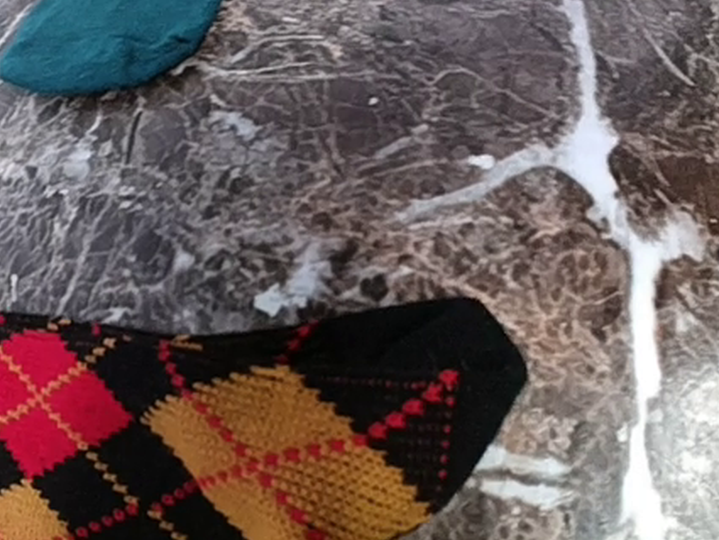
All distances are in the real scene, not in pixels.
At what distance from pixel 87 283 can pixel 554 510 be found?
0.119 m

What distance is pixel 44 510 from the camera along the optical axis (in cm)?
10.4

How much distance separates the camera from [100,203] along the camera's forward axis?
0.467 ft

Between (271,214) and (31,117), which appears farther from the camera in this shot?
(31,117)

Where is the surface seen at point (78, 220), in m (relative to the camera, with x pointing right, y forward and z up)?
(-0.075, 0.142, 0.014)

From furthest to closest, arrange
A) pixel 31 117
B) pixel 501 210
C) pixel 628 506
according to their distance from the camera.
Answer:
1. pixel 31 117
2. pixel 501 210
3. pixel 628 506

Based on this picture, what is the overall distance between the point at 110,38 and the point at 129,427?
11.3cm

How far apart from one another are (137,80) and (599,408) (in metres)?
0.139

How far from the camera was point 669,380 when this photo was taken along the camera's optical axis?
10.0 centimetres

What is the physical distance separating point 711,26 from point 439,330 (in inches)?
4.21

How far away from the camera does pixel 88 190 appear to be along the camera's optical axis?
145mm

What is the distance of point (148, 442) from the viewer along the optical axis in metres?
0.105

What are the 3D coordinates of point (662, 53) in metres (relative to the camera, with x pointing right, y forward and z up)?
(0.075, 0.123, 0.052)

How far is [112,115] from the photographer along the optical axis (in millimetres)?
153

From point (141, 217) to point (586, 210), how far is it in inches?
4.10

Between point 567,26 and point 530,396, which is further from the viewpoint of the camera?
point 567,26

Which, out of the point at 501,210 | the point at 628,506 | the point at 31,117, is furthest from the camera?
the point at 31,117

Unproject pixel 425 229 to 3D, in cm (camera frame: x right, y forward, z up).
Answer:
(1.4, 12.1, 0.8)

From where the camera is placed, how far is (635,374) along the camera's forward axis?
10.2 centimetres

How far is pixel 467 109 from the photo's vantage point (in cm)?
12.8

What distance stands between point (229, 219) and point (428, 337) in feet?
0.182

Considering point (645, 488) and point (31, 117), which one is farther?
point (31, 117)

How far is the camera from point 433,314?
0.111 metres
